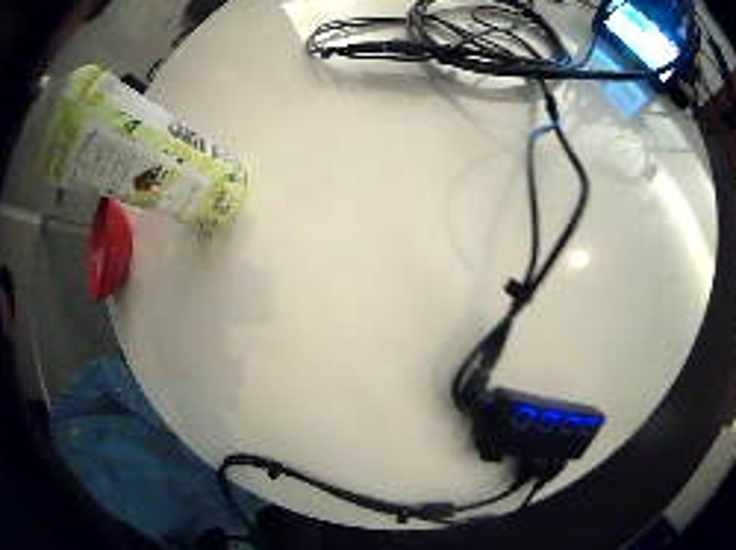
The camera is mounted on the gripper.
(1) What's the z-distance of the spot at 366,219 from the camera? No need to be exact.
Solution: 13 cm
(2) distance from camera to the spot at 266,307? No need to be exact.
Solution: 15 cm
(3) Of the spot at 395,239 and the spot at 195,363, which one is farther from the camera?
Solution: the spot at 195,363
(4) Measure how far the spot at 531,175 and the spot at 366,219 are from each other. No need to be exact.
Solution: 11 cm
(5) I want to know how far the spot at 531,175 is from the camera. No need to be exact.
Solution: 11 cm
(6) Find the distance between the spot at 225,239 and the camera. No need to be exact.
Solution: 16 cm
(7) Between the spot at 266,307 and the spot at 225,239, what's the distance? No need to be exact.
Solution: 7 cm
